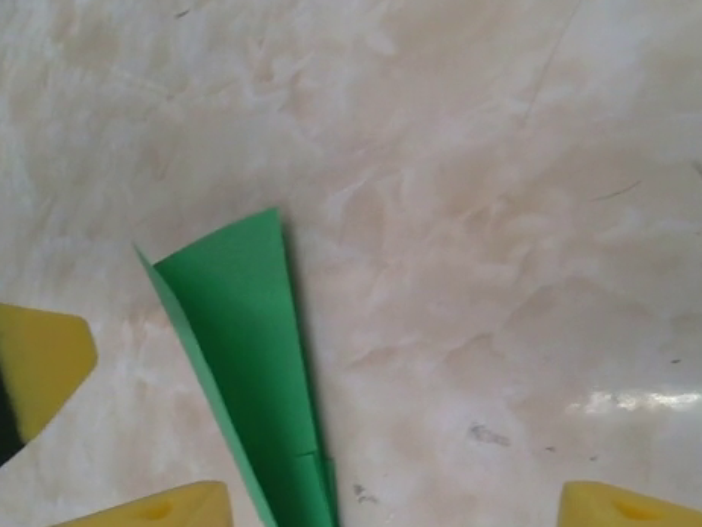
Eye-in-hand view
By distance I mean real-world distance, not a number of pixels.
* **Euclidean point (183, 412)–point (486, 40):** 8 inches
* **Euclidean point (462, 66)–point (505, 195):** 2 inches
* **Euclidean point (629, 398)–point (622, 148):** 3 inches
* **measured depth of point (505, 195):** 7 inches
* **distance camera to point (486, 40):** 8 inches
